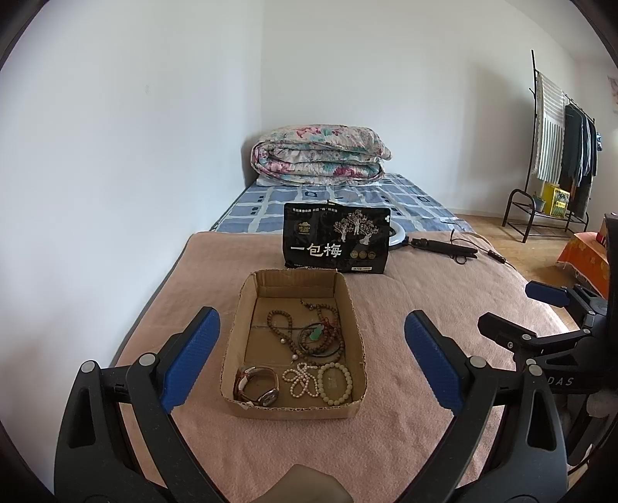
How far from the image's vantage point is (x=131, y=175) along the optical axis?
363mm

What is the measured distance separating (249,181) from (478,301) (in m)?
1.252

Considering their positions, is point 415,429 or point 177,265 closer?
point 415,429

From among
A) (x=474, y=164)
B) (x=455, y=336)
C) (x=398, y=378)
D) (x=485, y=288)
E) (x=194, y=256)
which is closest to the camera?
(x=398, y=378)

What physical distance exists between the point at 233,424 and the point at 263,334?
165 mm

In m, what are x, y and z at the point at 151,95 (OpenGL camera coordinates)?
(-0.350, 0.328, -0.364)

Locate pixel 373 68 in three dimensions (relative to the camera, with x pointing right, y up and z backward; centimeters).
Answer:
(45.6, 125.3, -132.5)

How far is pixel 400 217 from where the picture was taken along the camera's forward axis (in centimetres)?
88.7

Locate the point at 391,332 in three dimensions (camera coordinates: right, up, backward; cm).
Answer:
(14.4, -15.4, -37.9)

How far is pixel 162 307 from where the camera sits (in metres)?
0.408

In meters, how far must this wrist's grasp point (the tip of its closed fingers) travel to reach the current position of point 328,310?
0.307

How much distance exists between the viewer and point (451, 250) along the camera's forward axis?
60.1cm

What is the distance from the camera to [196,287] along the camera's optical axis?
0.473 meters

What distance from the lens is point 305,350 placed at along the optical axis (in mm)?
343

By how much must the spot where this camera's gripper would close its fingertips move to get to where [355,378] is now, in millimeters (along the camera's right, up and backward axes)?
(61, -144, -146)

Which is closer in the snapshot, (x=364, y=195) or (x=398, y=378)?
(x=398, y=378)

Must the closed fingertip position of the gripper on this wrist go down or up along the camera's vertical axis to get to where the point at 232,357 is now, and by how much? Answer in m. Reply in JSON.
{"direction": "down", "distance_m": 0.119}

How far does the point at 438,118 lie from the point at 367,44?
0.783 metres

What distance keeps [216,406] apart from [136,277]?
31.1cm

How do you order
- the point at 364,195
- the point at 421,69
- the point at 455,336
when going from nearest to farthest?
1. the point at 455,336
2. the point at 364,195
3. the point at 421,69

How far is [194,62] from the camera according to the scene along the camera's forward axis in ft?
1.653

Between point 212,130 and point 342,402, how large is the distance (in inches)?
34.32

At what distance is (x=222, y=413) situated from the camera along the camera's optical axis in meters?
0.243

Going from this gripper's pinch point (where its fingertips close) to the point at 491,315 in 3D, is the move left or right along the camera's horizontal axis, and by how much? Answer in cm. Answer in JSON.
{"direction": "right", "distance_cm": 13.5}

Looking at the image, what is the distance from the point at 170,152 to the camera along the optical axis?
0.494 m

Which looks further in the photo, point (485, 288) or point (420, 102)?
point (420, 102)

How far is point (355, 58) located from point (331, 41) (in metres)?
0.213
